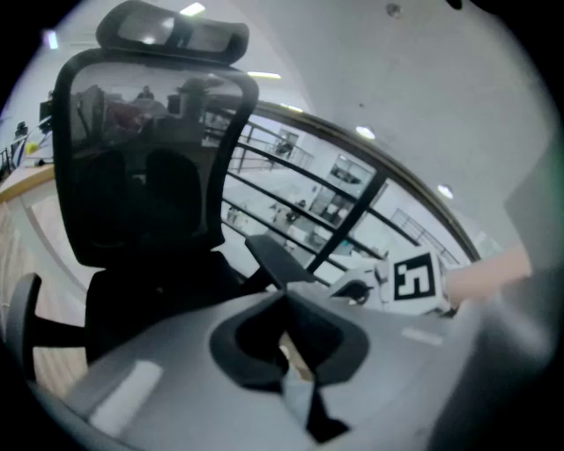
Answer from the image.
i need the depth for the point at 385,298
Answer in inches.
5.3 in
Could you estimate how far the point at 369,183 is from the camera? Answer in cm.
50.0 cm
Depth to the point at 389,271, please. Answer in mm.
137 mm
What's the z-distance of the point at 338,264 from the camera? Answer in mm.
729 mm
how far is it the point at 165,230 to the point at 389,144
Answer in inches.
201.7 in
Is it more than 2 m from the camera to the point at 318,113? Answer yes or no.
yes
